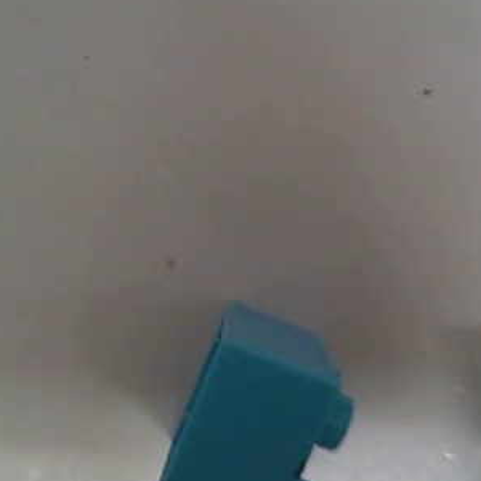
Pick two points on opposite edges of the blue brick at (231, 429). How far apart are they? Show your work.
Physical size ≈ 1.9 cm
Opposite edges: (185, 410), (307, 460)
Size in pixels = √((307 - 185)² + (460 - 410)²) = 132 px
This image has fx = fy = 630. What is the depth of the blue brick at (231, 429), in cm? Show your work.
Depth = focal length · physical size / size in pixels = 630 · 1.9 / 132 = 9.1 cm
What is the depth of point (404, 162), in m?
0.117
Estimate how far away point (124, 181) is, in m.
0.116
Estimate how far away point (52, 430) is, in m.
0.124
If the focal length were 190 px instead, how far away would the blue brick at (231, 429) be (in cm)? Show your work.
Depth = focal length · physical size / size in pixels = 190 · 1.9 / 132 = 2.7 cm
